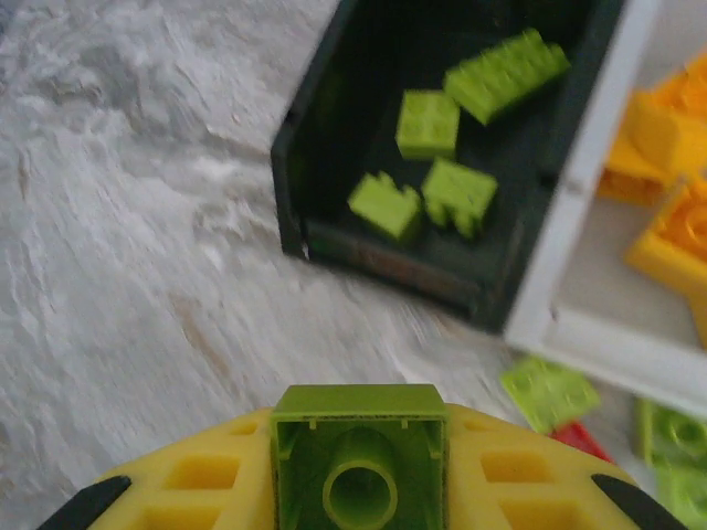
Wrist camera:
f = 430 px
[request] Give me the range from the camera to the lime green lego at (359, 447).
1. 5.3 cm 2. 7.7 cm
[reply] 2
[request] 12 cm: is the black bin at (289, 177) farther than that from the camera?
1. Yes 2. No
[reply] 1
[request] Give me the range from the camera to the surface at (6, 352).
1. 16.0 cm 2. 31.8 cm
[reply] 2
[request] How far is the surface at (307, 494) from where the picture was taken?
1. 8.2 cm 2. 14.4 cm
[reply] 1
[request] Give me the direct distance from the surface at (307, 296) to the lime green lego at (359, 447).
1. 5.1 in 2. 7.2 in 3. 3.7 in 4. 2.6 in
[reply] 2
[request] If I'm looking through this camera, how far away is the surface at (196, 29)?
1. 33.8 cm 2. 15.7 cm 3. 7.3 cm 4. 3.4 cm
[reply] 1
